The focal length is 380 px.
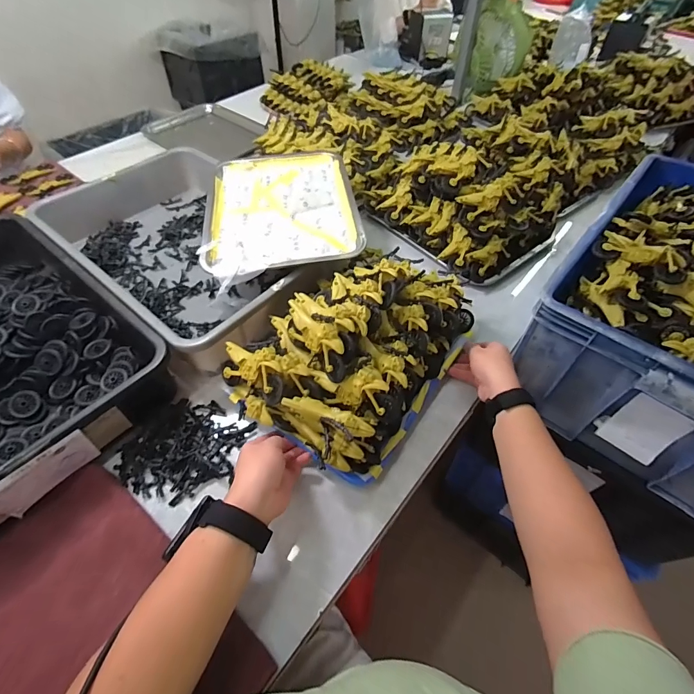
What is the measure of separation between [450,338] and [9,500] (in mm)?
595

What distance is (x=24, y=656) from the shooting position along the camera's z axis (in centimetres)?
37.9

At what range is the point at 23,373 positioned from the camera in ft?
1.776

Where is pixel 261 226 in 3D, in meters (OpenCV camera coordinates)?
(-0.149, -0.210, 0.666)

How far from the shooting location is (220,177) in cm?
76.1

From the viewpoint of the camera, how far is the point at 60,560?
43.0 cm

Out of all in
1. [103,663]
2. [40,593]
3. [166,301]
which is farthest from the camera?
[166,301]

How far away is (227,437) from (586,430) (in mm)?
533

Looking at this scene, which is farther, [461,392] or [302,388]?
[461,392]

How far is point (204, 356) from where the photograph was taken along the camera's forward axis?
0.578m

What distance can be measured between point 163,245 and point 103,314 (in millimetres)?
246

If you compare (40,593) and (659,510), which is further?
(659,510)

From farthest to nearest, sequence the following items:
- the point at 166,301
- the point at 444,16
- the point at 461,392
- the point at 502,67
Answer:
the point at 444,16 → the point at 502,67 → the point at 166,301 → the point at 461,392

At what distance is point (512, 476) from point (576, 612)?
0.139 meters

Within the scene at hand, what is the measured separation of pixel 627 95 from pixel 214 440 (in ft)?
4.723

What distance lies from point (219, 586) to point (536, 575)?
31.4 cm

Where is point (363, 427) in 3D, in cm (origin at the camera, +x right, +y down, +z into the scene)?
(1.8, 8.9, 42.3)

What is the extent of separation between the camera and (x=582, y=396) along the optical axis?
22.28 inches

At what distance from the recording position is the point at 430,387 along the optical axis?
0.550 meters

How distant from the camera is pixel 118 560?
43.0 cm

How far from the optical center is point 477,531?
45.68 inches

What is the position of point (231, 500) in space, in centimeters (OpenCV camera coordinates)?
(-11.2, 14.8, 36.9)
